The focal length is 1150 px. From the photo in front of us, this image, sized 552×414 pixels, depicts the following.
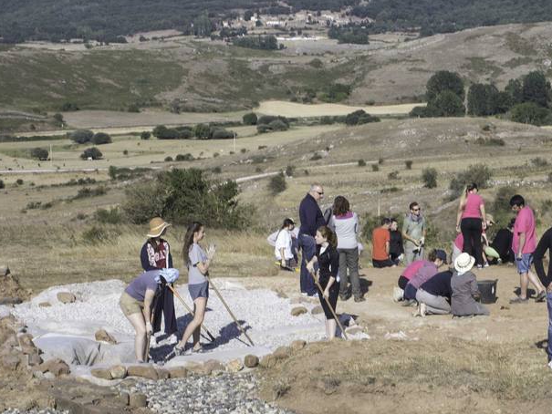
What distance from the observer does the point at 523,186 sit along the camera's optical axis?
4469 centimetres

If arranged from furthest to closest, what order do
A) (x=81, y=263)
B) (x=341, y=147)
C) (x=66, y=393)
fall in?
(x=341, y=147), (x=81, y=263), (x=66, y=393)

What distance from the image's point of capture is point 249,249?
27.1 meters

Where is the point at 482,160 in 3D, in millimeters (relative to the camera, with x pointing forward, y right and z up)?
(60236, 10818, 2451)

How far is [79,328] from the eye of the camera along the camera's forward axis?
17.5 metres

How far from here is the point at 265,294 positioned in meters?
20.2

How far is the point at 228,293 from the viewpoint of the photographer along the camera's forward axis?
65.9 feet

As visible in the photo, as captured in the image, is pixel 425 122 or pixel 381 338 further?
pixel 425 122

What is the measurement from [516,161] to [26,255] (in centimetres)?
3445

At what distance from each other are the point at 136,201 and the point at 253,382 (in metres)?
21.7

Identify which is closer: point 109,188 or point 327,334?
point 327,334

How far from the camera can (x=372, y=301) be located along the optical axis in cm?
1950

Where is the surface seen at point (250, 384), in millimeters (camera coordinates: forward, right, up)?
(15291, -341, -2349)

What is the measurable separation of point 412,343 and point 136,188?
78.2 ft

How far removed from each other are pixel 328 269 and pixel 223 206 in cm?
1679

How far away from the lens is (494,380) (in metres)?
14.1

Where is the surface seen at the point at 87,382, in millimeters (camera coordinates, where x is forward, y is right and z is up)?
(15121, -2427, -2272)

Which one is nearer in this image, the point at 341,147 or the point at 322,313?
the point at 322,313

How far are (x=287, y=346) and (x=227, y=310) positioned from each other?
1465mm

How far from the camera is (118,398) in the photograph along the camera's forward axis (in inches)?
560

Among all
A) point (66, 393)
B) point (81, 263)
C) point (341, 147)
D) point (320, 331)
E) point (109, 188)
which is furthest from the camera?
point (341, 147)

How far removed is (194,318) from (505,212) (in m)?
21.1

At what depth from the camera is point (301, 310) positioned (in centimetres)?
1890
